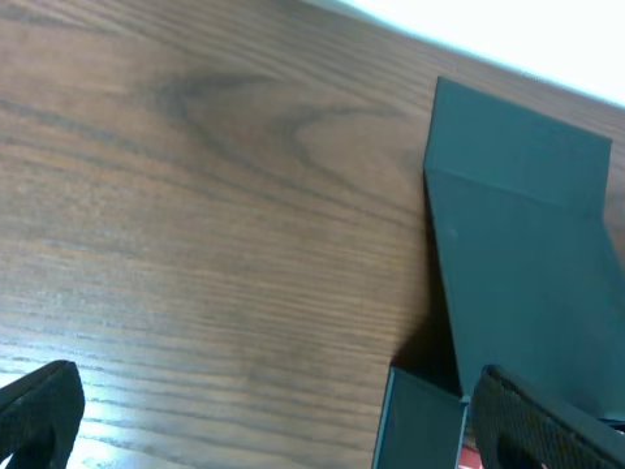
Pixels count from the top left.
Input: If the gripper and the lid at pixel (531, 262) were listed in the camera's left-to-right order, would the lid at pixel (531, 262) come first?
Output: no
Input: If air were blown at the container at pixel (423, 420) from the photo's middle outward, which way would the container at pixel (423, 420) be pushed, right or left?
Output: right
